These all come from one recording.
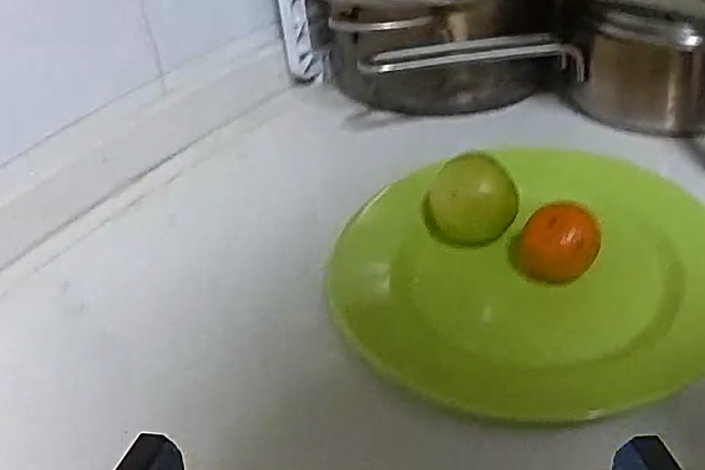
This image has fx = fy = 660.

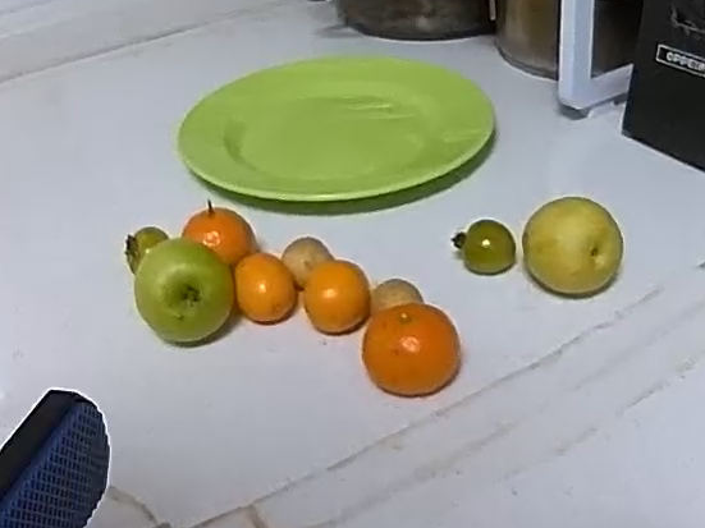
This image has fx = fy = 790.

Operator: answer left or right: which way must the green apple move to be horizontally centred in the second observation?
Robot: right
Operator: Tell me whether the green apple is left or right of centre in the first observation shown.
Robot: right
